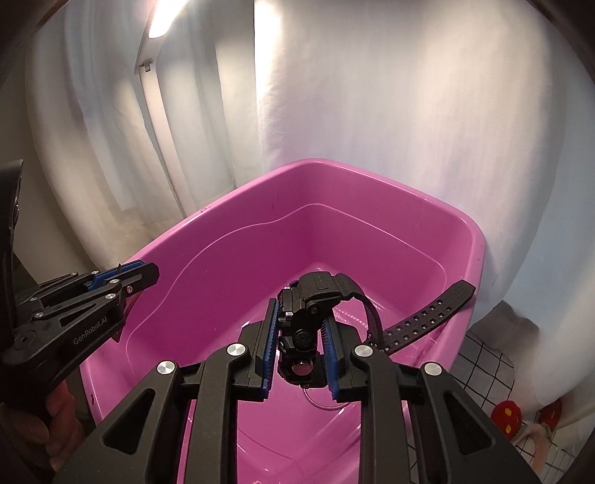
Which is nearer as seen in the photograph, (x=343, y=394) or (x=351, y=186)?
(x=343, y=394)

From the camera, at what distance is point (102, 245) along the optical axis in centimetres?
33.1

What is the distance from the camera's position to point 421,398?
0.060 meters

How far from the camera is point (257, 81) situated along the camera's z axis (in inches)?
7.93

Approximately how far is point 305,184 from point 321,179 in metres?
0.022

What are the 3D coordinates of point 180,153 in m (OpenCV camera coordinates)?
(-0.226, -0.192, 0.366)

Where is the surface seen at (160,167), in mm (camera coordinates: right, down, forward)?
(-263, -164, 358)

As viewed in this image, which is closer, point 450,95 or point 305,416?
point 450,95

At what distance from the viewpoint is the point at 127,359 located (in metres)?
0.171

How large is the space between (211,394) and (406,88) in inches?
11.60

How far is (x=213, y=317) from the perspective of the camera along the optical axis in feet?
0.926

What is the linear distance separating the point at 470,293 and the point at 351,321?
21.2 centimetres

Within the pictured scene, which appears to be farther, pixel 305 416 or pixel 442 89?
pixel 305 416

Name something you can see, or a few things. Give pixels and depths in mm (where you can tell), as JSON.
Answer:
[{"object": "perforated rubber band", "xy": [428, 317]}, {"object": "thin wire ring", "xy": [327, 400]}, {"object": "black sport watch", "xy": [303, 328], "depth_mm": 104}]

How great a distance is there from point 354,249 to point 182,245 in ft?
0.737

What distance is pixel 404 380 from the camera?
66 mm

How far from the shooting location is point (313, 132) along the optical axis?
0.262 metres

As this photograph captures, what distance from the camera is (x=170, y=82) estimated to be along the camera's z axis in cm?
27.1
